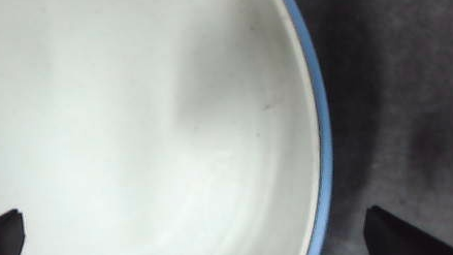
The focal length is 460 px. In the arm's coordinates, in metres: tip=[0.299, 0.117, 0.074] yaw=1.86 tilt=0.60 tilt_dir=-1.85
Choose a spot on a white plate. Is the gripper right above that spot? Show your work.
White plate: pixel (84, 60)
Where the gripper would land: (256, 192)
Offset right in the picture ≈ -0.075 m
Offset up in the picture ≈ 0.045 m
Picture right, in the arm's axes = (cos(yaw), sin(yaw)) = (cos(1.86), sin(1.86)) = (-0.285, 0.958)
Picture up, in the arm's axes = (-sin(yaw), cos(yaw)) = (-0.958, -0.285)
Move = offset right × picture right + offset up × picture up = -0.075 × (-0.285, 0.958) + 0.045 × (-0.958, -0.285) = (-0.022, -0.085) m
Target = tip + move = (0.299, 0.117) + (-0.022, -0.085) = (0.277, 0.032) m
Length of the move = √((-0.022)² + (-0.085)²) = 0.088 m
Lined up (within 0.02 m)? 0.088 ≥ 0.02, so no
